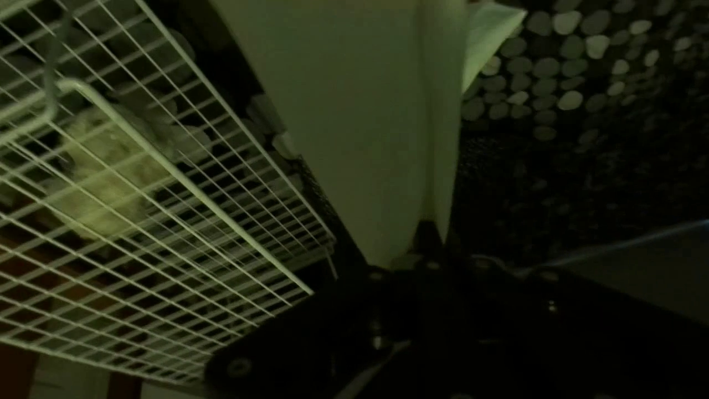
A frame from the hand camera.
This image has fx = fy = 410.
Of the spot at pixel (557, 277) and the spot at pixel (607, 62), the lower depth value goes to the spot at pixel (557, 277).
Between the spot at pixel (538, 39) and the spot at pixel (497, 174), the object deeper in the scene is the spot at pixel (497, 174).
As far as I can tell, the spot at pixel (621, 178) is 0.87 m from the camera.
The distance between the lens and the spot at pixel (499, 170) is 0.82 m.
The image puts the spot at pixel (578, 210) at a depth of 0.94 m.
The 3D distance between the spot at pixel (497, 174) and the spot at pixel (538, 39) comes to 0.28 m.
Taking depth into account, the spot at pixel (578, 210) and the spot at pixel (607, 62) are 0.38 m apart.
